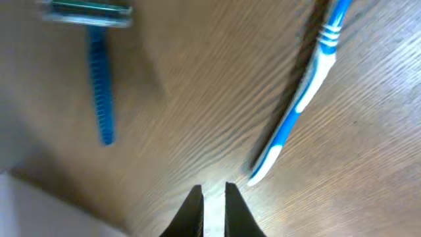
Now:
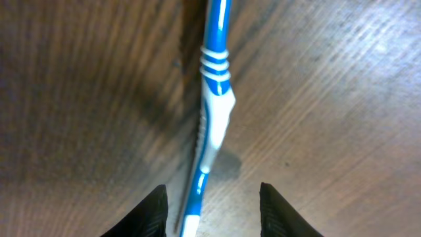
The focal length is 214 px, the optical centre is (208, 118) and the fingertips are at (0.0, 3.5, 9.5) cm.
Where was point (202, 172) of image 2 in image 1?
[296, 112]
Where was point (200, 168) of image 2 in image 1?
[295, 109]
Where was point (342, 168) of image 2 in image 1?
[401, 134]
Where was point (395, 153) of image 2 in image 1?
out of view
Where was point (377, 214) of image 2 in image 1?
out of view
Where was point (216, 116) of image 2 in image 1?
[319, 70]
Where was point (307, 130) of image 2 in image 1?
[378, 95]
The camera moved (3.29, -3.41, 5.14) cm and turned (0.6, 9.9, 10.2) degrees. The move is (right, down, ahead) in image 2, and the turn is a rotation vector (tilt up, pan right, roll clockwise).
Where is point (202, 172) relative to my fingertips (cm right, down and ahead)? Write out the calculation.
Same point in image 1: (296, 112)
Lens distortion: small
Corrected for the turn = (296, 112) rotated by (-0.6, -9.9, -10.2) degrees = (253, 103)
Parallax in y = 103 - 172 = -69 px
Pixels from centre = 103 - 118 = -15 px
Depth = (focal length * move down - pixels from centre * move ahead) / parallax = (214 * (-3.41) - (-15) * 5.14) / (-69) = (-729.74 - (-77.1)) / (-69) = -652.64 / (-69) = 9.5 cm
Right of the camera = (x - centre x) * depth / focal length = (202 - 208) * 9.5 / 214 = -0.3 cm
Down from the camera = (y - centre y) * depth / focal length = (172 - 118) * 9.5 / 214 = 2.4 cm
Offset = (right, down, depth) - fingertips = (-0.3, 2.4, 9.5) - (0.0, 3.5, 9.5) = (-0.3, -1.1, 0.0) cm
Between the fingers? yes
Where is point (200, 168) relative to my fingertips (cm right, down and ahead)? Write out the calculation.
Same point in image 1: (295, 109)
Lens distortion: small
Corrected for the turn = (295, 109) rotated by (-0.6, -9.9, -10.2) degrees = (252, 100)
Parallax in y = 100 - 168 = -68 px
Pixels from centre = 100 - 118 = -18 px
Depth = (focal length * move down - pixels from centre * move ahead) / parallax = (214 * (-3.41) - (-18) * 5.14) / (-68) = (-729.74 - (-92.52)) / (-68) = -637.22 / (-68) = 9.4 cm
Right of the camera = (x - centre x) * depth / focal length = (200 - 208) * 9.4 / 214 = -0.4 cm
Down from the camera = (y - centre y) * depth / focal length = (168 - 118) * 9.4 / 214 = 2.2 cm
Offset = (right, down, depth) - fingertips = (-0.4, 2.2, 9.4) - (0.0, 3.5, 9.5) = (-0.4, -1.3, -0.1) cm
Between the fingers? maybe
